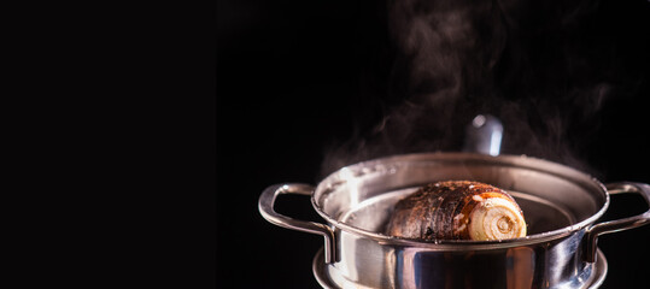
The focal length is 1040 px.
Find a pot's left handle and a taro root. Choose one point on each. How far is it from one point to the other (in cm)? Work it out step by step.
Pot's left handle: at (296, 223), depth ≈ 65.2 cm
Taro root: at (457, 213), depth ≈ 66.8 cm
Offset in the image plane ≈ 10.4 cm
Depth offset = 66.8 - 65.2 = 1.6 cm
Distance = √(offset in the image plane² + depth offset²) = √(10.4² + 1.6²) = 10.5 cm
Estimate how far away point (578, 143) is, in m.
0.80
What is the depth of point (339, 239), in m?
0.66
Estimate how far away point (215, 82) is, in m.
0.77
